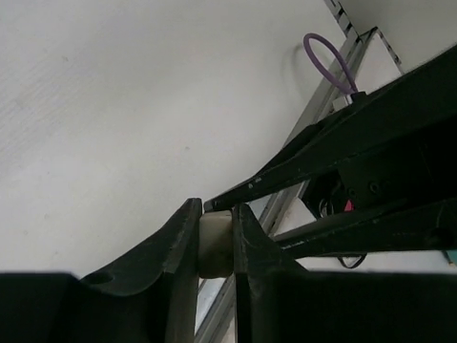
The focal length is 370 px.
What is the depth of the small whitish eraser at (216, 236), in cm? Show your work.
Actual size ≈ 2.3 cm
Edges: (216, 212), (216, 277)
Size in the image = 277 − 212 = 65 px
Distance from the camera = focal length × actual size / size in the image = 370 × 2.3 / 65 = 13.1 cm
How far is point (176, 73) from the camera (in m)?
0.367
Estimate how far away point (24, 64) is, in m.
0.277
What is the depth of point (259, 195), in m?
0.146
